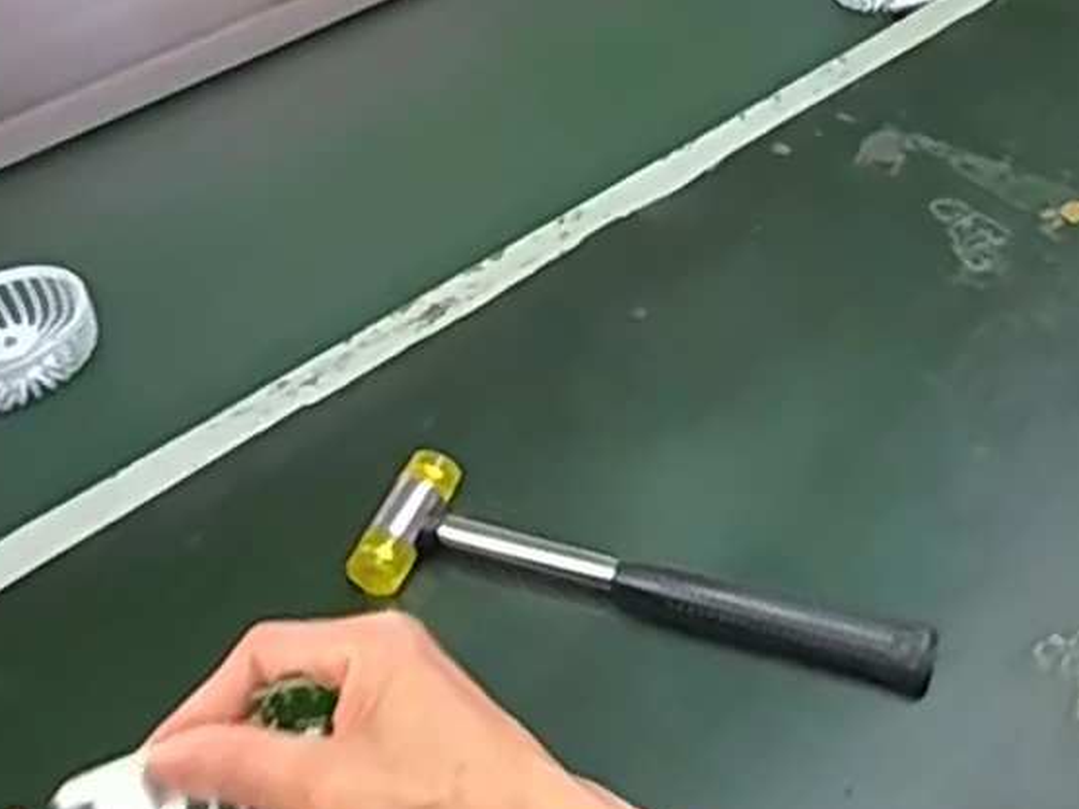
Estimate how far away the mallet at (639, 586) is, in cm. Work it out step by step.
Opposite edges: (362, 530), (937, 638)
True span ≈ 24.1 cm
Span in pixels = √((937 − 362)² + (638 − 530)²) = 585 px
Focal length ≈ 1230 px
Depth = focal length × true span / span in pixels = 1230 × 24.1 / 585 = 50.7 cm
